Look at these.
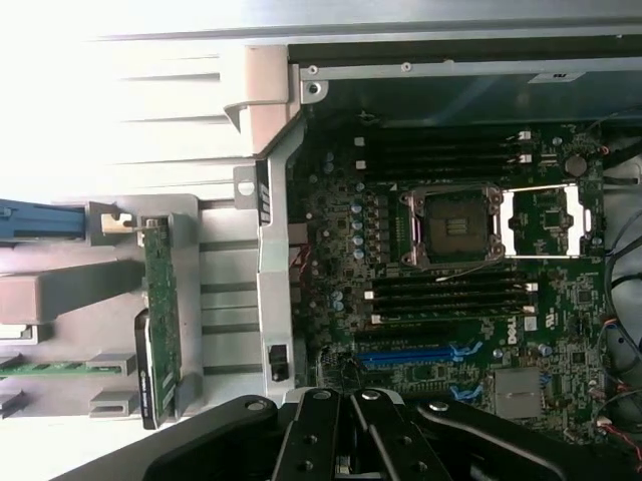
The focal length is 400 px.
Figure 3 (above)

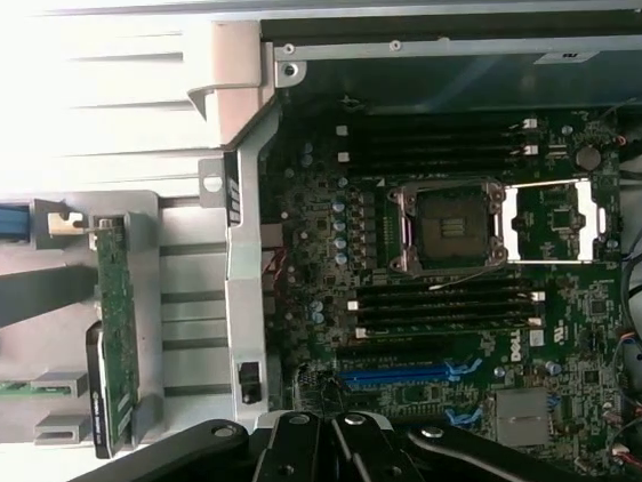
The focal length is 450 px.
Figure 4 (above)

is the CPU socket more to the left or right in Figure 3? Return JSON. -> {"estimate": "right"}
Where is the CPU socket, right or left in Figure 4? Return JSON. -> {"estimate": "right"}
